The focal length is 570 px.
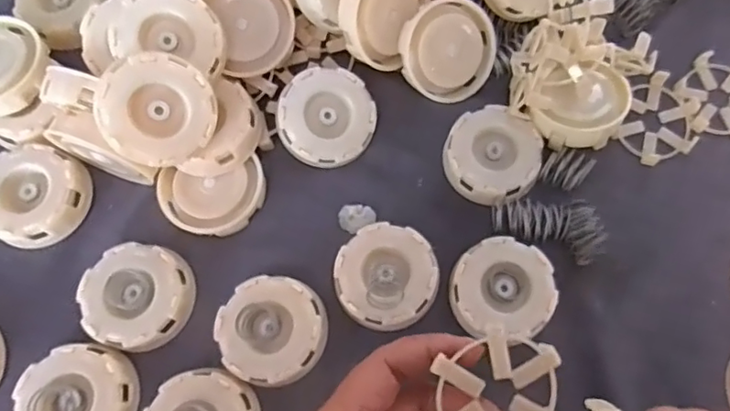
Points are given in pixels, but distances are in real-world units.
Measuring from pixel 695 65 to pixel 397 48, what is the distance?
22.2cm

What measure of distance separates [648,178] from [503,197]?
0.355 ft

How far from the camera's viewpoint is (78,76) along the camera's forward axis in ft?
1.169

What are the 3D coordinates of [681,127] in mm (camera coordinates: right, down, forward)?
(229, -56, 391)

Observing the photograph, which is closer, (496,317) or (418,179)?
(496,317)

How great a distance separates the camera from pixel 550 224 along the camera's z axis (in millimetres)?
360

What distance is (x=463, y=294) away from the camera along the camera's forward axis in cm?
35.2

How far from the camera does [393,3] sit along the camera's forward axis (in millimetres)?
373

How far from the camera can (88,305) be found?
1.210 feet

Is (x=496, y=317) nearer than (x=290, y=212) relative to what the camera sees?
Yes

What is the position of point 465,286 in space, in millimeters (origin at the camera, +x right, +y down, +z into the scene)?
(64, 51, 352)

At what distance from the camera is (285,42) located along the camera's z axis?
0.385 metres

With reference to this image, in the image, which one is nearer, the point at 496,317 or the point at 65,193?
the point at 496,317

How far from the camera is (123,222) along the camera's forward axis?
405 millimetres

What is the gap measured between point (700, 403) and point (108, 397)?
360 millimetres

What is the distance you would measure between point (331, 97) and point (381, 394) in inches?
8.19

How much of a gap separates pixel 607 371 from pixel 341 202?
20.4 cm

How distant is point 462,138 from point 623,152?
11.9 cm

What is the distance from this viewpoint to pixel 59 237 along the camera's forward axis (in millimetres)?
392

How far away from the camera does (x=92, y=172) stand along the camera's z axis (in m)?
0.408

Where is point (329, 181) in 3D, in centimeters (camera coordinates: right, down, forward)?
(-2.3, -1.7, 39.9)
